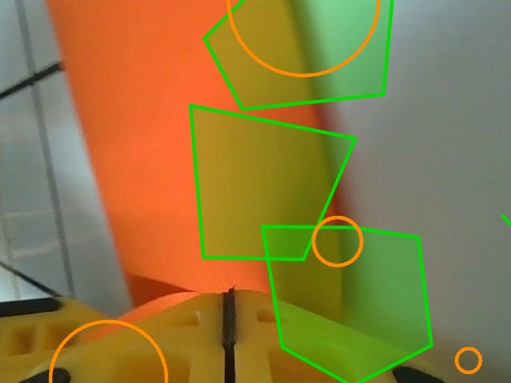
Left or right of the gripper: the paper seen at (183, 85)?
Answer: left
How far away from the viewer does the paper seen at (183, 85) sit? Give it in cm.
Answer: 11.9
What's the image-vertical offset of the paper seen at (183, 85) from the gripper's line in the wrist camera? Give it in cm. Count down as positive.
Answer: -3.1
